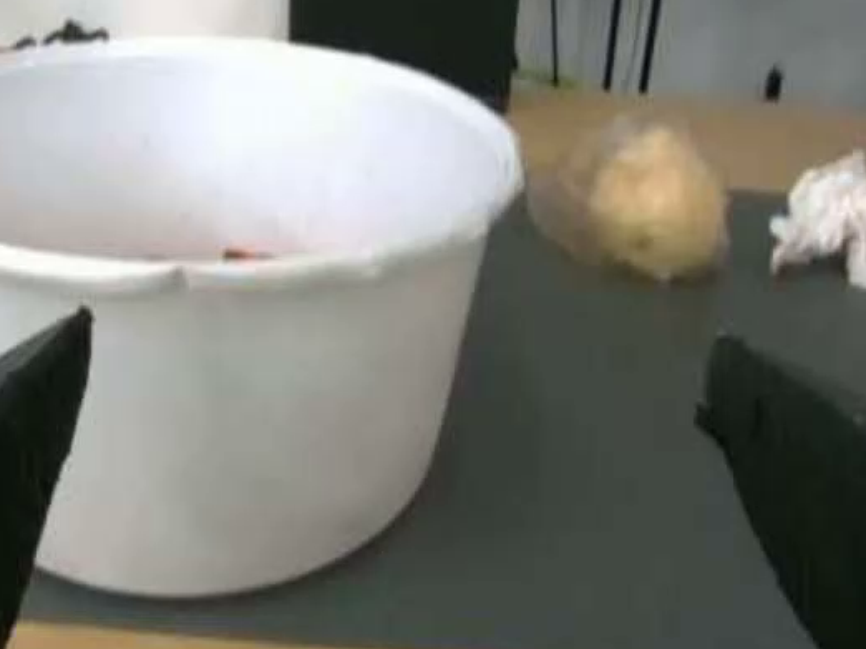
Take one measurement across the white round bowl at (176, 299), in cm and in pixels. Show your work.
Real size ≈ 21.9 cm
Edge pixels: (176, 39), (176, 596)
Size in the image = 596 − 39 = 557 px
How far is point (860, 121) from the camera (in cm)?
78.6
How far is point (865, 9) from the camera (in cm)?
305.8
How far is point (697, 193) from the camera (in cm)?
44.1
